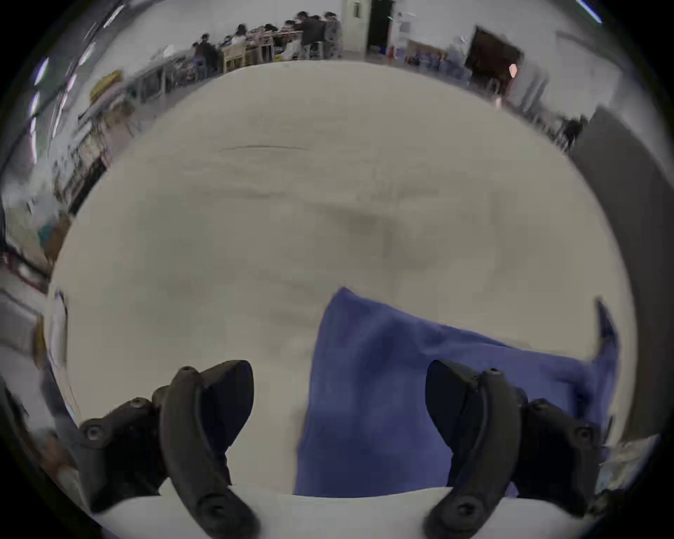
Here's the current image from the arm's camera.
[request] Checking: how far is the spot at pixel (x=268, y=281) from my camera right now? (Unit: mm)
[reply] 160mm
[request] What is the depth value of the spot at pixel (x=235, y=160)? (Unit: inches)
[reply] 9.1in
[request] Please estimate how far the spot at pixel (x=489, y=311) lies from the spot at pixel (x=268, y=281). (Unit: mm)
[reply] 202mm
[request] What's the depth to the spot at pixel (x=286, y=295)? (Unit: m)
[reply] 0.155m
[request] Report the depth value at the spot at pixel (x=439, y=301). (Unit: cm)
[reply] 15.4cm
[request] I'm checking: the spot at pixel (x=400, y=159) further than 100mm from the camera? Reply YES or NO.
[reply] YES
